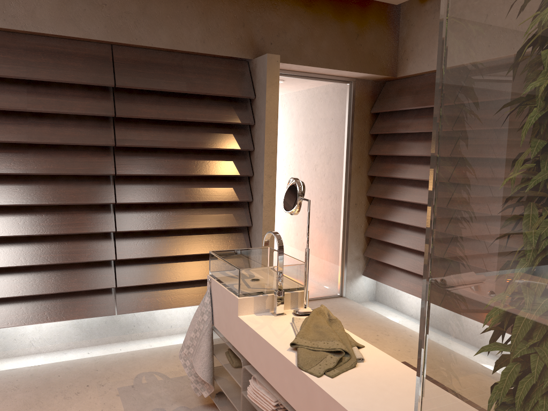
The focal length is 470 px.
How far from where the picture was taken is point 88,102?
119 inches

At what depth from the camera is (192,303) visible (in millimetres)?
3441

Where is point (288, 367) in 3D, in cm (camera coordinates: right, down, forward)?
(5, 56, 163)

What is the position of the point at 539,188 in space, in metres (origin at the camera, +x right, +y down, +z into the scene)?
(0.44, -0.03, 0.79)

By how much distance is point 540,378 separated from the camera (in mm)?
795

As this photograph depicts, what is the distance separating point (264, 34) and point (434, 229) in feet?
9.46

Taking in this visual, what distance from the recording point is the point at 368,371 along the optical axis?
156 cm

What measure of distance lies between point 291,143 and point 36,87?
1.97 m

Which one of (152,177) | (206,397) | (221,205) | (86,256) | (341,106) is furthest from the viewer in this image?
(341,106)

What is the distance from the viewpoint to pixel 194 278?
3423mm

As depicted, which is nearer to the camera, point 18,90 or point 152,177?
point 18,90

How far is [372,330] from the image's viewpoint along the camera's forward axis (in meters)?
3.59

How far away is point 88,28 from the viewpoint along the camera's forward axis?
3007mm

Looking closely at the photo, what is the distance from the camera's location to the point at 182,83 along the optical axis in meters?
3.26

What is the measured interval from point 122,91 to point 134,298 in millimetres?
1414

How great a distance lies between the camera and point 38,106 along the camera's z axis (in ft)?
9.44

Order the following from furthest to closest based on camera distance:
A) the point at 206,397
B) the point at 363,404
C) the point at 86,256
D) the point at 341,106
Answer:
the point at 341,106
the point at 86,256
the point at 206,397
the point at 363,404

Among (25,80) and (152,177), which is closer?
(25,80)

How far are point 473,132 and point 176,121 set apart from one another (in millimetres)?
2693

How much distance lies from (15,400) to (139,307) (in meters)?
0.97

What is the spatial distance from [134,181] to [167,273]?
2.26ft

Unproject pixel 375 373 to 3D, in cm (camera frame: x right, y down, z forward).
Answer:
(33, 55, 154)
